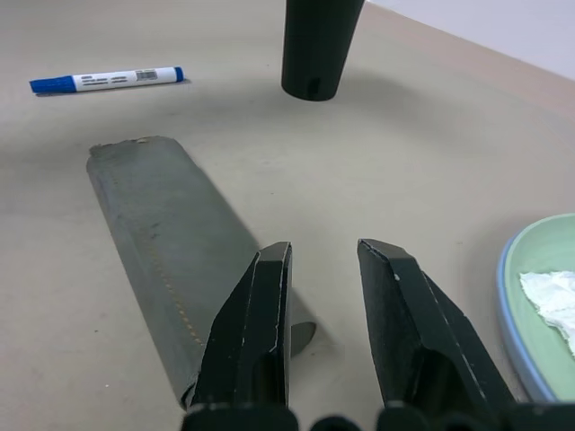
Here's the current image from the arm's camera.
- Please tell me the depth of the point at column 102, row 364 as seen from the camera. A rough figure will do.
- ~14 centimeters.
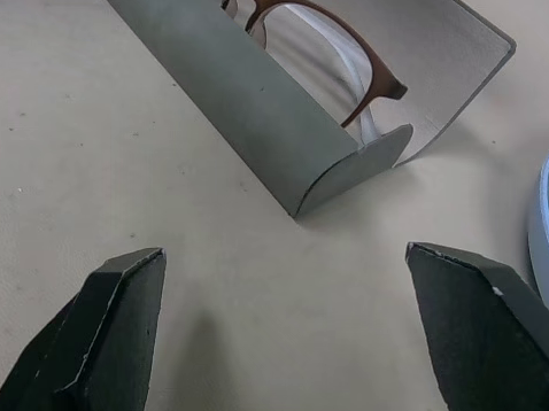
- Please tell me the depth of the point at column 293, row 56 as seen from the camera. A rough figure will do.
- ~21 centimeters.
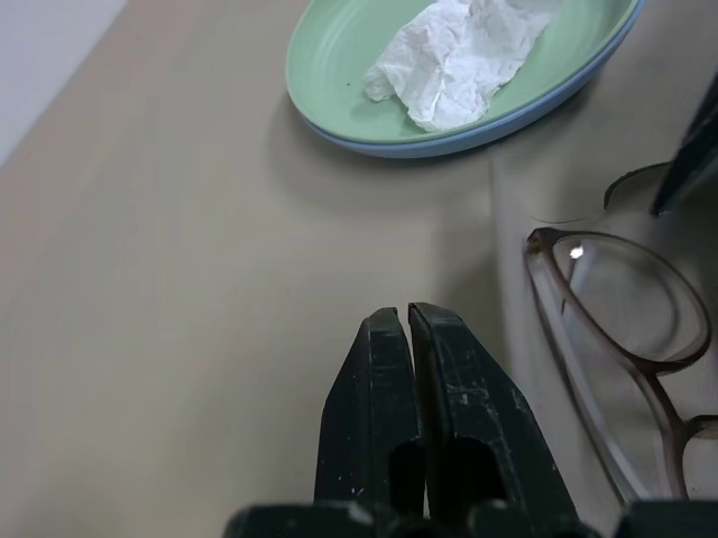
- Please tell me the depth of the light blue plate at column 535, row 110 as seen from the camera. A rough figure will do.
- ~18 centimeters.
